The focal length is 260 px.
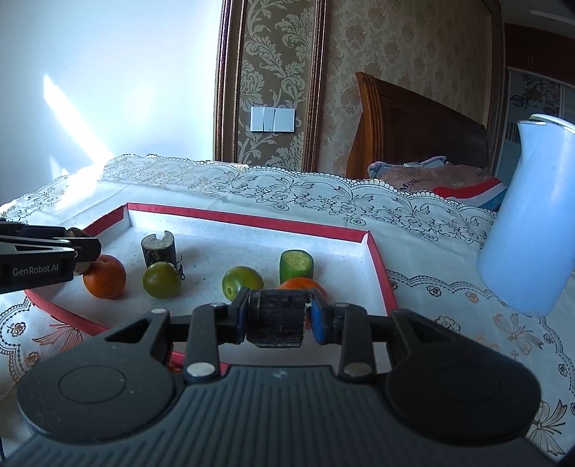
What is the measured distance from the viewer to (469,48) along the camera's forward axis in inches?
53.53

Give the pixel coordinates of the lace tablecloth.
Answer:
(323,193)

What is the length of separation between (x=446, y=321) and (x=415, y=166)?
1157 millimetres

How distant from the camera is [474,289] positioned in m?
0.249

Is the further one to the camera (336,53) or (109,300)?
(336,53)

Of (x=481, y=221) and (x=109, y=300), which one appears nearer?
(x=109, y=300)

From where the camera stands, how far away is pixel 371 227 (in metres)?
0.375

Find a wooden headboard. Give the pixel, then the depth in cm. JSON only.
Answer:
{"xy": [413, 122], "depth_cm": 118.6}

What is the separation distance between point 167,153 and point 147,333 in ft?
2.880

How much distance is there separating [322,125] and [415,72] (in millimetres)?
766

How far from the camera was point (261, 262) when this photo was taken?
279 millimetres

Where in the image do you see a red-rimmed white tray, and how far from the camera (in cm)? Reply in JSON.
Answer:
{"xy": [248, 218], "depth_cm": 30.6}

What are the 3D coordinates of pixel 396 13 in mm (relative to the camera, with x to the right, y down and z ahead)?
(622, -1132, 969)

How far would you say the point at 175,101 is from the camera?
29.83 inches

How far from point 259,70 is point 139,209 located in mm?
714

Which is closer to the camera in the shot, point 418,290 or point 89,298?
point 89,298

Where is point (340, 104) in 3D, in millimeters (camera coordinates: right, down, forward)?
(270, -536, 1064)

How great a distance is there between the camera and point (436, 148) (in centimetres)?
133.9

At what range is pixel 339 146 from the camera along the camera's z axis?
1156 millimetres

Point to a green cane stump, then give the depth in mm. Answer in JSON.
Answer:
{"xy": [296, 265], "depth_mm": 232}

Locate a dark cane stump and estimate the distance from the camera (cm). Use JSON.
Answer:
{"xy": [158, 249], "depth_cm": 23.2}

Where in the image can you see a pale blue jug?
[532, 230]

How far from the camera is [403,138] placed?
1.160 metres
